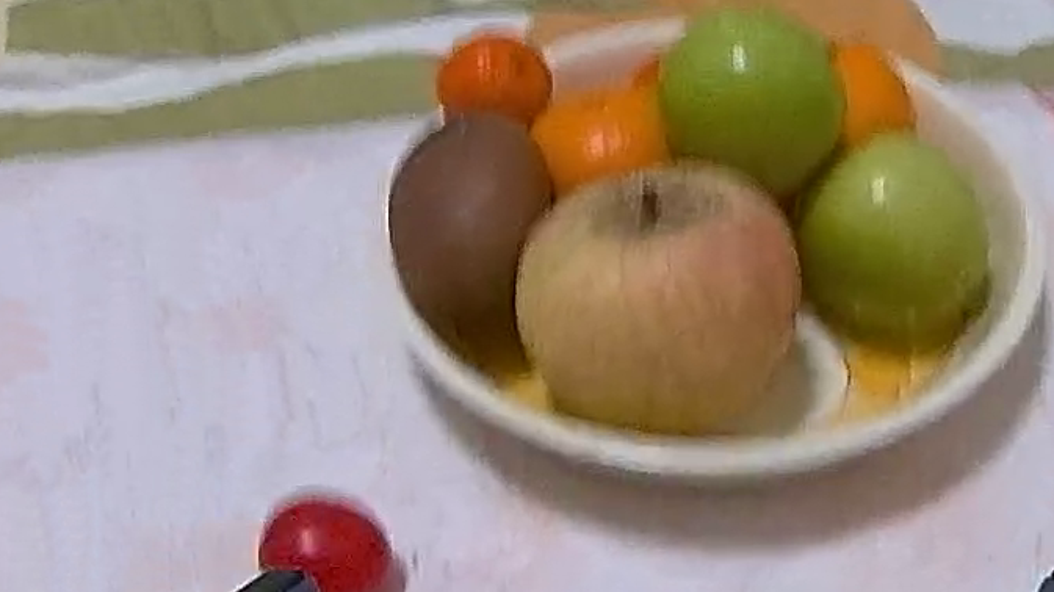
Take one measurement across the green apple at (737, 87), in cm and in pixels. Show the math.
Actual span ≈ 5.3 cm
Edge pixels: (665, 57), (840, 130)
Span in the image = sqrt((840 - 665)^2 + (130 - 57)^2) = 190 px
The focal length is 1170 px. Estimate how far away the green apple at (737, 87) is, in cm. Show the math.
Distance = focal length * actual span / span in the image = 1170 * 5.3 / 190 = 32.6 cm
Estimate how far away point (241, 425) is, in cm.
33.1
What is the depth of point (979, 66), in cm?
76.2
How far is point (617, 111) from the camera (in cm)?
35.0
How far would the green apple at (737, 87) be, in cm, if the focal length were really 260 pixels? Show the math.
Distance = focal length * actual span / span in the image = 260 * 5.3 / 190 = 7.3 cm
